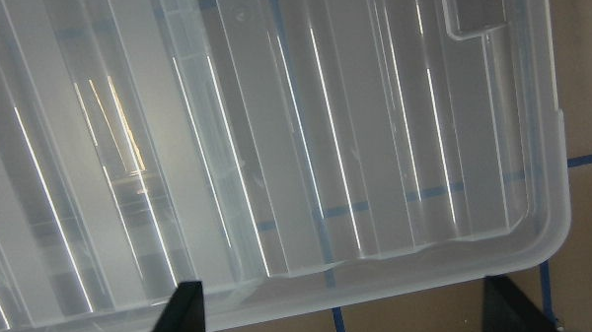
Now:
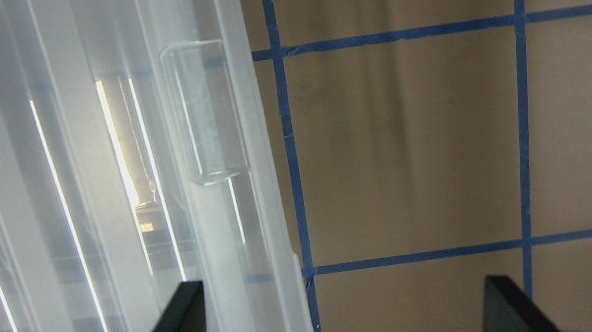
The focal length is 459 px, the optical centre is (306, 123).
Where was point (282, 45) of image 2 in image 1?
out of view
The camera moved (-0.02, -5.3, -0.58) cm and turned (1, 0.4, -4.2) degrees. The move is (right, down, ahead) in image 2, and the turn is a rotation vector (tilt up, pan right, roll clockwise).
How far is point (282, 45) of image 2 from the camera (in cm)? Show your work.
In image 1: out of view, so can't triangulate
Depth by eye ≈ 44.3 cm
